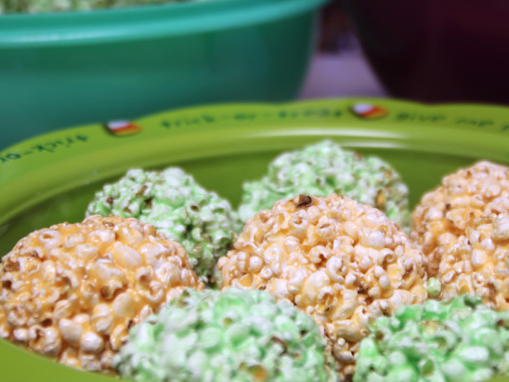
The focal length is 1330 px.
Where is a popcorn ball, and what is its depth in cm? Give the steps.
Pixel: (228, 347)
Endpoints: (128, 341), (324, 352)
Size in pixels = sqrt((324 - 128)^2 + (352 - 341)^2) = 196 px
Physical size: about 6.4 cm
Depth = focal length * physical size / size in pixels = 1330 * 6.4 / 196 = 43.4 cm
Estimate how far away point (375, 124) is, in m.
0.624
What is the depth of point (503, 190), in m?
0.541
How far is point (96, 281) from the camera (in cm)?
47.4
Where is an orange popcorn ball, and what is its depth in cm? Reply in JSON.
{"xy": [84, 288], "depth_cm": 47.3}
